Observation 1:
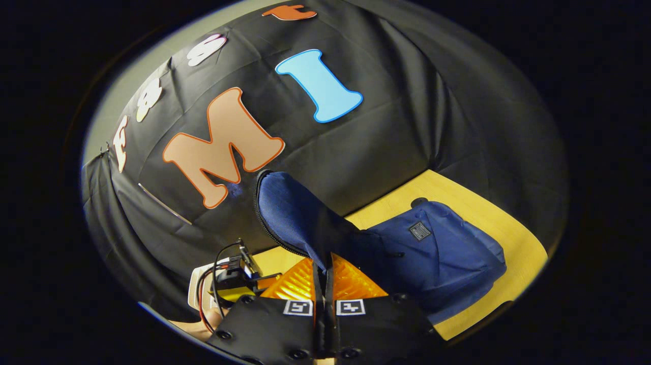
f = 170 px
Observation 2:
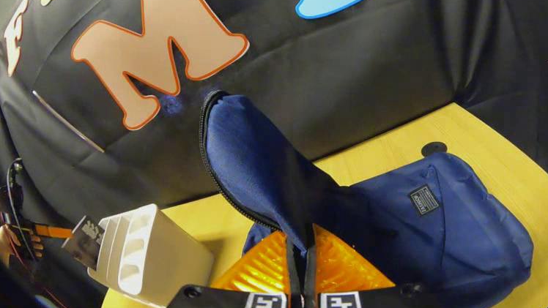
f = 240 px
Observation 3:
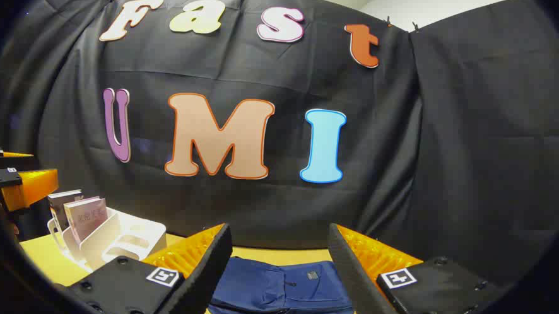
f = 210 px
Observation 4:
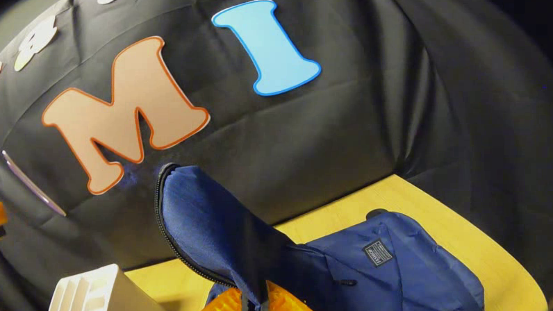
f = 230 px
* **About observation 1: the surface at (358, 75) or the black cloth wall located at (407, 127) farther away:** the black cloth wall located at (407, 127)
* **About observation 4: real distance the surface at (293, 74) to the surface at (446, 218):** 0.48 m
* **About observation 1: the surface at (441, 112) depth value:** 0.43 m
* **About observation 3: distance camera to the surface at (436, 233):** 0.60 m
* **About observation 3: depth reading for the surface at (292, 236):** 0.77 m
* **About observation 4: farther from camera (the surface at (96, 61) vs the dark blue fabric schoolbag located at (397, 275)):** the surface at (96, 61)
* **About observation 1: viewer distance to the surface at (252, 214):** 0.54 m
